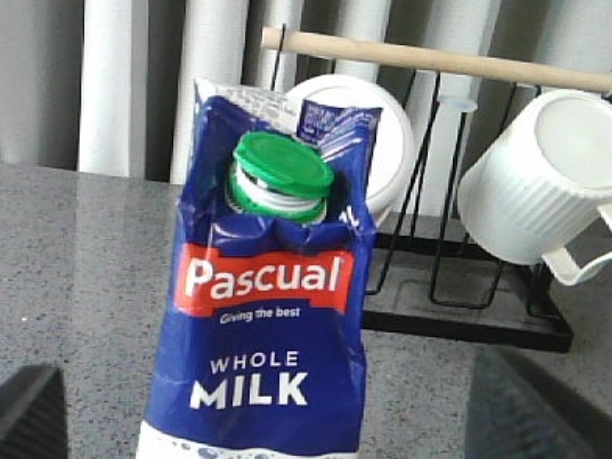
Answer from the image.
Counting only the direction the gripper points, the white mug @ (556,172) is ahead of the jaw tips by 0.319 m.
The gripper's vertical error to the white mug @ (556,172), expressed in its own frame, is 0.059 m down.
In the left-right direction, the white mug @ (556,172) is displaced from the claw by 0.159 m right.
